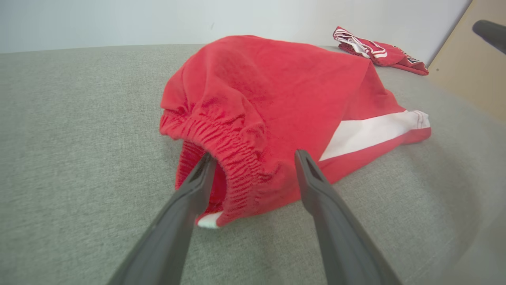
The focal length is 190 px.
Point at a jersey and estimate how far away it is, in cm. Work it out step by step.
Pixel: (379, 49)
Endpoints: (333, 36), (427, 70)
Size in the image = sqrt((427 - 333)**2 + (70 - 36)**2) = 100 px
Physical size ~ 25.4 cm
Distance from the camera = focal length * physical size / size in the image = 190 * 25.4 / 100 = 48.3 cm
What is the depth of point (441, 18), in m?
0.869
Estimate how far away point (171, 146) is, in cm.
16.8
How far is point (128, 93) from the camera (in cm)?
20.5
